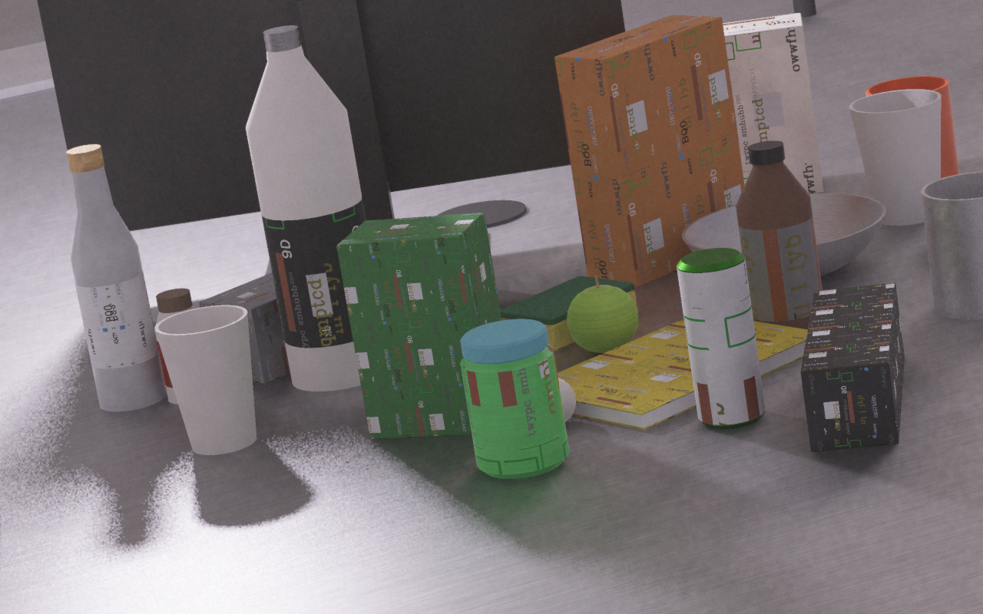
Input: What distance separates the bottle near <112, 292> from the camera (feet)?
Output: 8.3ft.
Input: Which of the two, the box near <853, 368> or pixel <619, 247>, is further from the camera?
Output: Pixel <619, 247>.
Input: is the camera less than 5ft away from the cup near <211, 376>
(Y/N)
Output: N.
